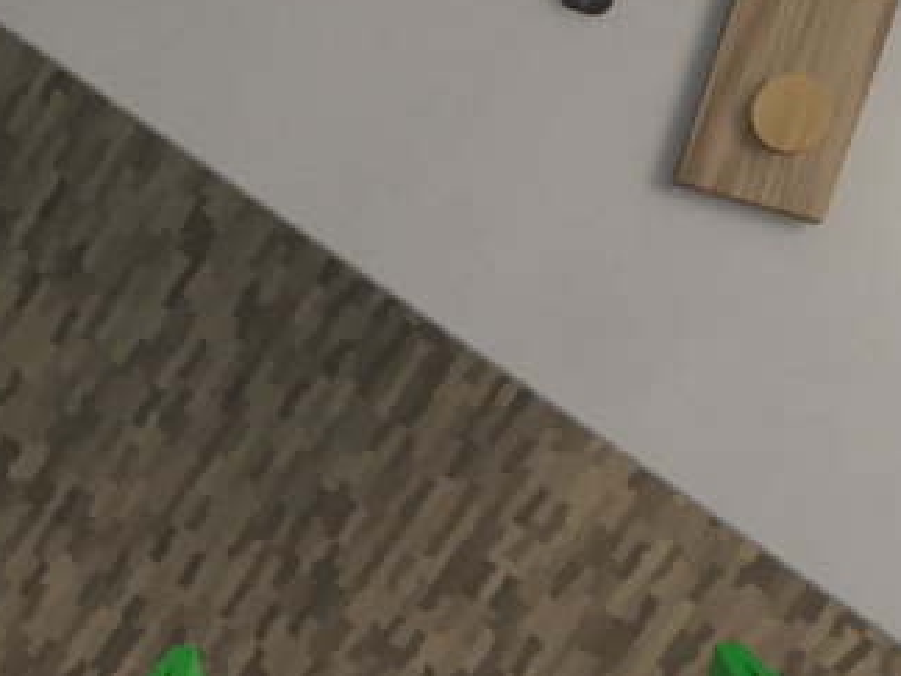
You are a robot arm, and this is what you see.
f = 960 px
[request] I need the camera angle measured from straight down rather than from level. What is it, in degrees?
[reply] Approximately 3 deg.
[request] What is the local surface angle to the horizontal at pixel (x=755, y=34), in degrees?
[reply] Approximately 0 deg.
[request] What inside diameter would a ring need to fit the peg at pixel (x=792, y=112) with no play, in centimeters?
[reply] Approximately 3 cm.
